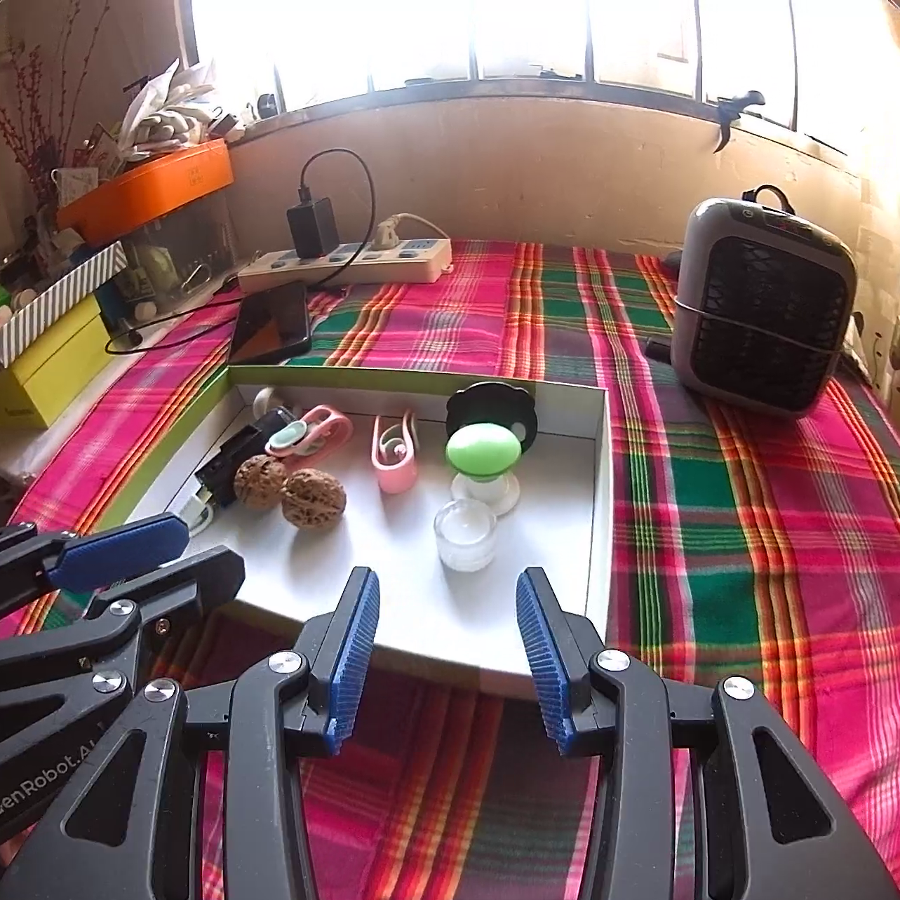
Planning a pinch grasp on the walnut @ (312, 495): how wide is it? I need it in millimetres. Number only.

30

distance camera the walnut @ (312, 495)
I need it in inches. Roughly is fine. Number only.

7

